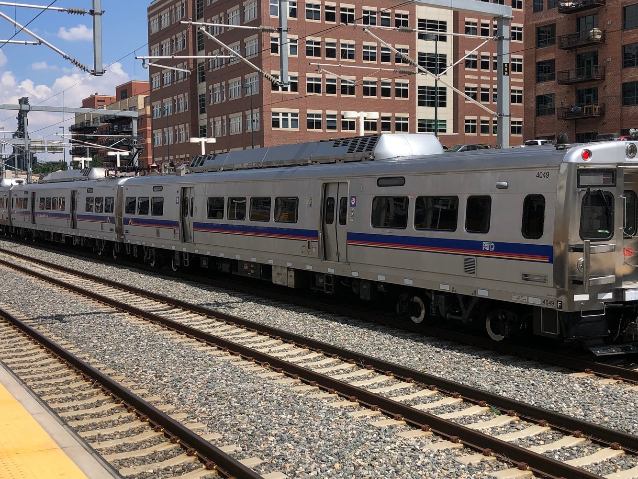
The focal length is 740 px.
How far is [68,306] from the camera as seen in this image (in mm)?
16887

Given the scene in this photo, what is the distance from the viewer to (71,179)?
34875 mm

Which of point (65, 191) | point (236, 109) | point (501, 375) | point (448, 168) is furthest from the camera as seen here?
point (236, 109)

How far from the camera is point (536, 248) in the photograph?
10.6m

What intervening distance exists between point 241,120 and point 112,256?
108 feet

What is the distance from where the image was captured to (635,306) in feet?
34.6

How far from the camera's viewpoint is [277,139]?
58028 millimetres

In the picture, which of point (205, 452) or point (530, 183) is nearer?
point (205, 452)

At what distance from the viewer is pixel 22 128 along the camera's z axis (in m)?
56.9

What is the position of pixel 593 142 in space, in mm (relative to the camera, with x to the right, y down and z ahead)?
(3968, -1393, 10551)

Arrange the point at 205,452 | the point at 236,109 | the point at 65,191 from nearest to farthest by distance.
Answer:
the point at 205,452, the point at 65,191, the point at 236,109

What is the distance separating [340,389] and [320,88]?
52158 millimetres

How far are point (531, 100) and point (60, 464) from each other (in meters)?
51.3

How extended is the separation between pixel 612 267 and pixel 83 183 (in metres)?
25.7

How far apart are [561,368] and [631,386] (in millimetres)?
1212

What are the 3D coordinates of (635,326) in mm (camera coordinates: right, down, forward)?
(4546, 1255, 10476)

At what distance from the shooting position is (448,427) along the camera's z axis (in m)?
7.49

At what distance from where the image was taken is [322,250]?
16.0 meters

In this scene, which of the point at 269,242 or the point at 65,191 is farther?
the point at 65,191

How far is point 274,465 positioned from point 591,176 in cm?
631

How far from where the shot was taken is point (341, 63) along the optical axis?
58629 millimetres

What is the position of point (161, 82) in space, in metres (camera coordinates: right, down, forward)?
(-16.49, -16.44, 78.02)

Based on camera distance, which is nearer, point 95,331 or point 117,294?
point 95,331
